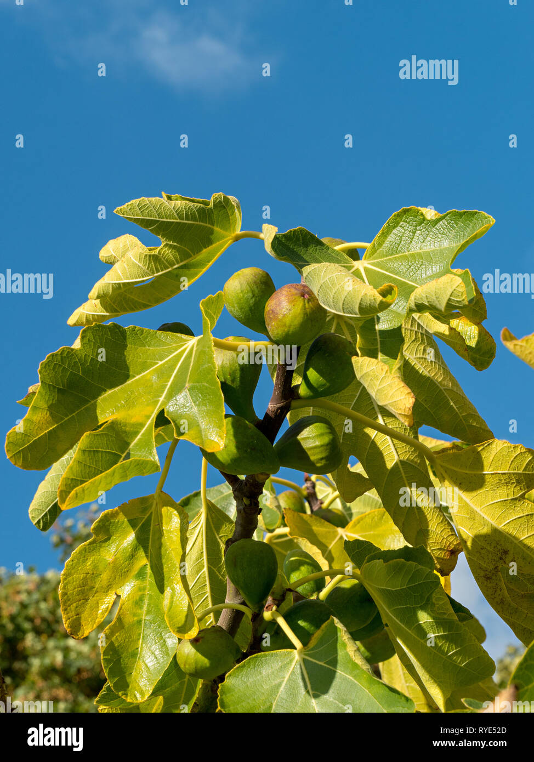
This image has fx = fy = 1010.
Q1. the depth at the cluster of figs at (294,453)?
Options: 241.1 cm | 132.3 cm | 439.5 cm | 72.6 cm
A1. 72.6 cm

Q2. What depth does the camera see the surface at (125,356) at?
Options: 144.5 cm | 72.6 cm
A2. 72.6 cm

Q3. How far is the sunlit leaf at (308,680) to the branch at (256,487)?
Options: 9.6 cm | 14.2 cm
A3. 14.2 cm

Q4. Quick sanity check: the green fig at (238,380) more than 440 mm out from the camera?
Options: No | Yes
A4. Yes

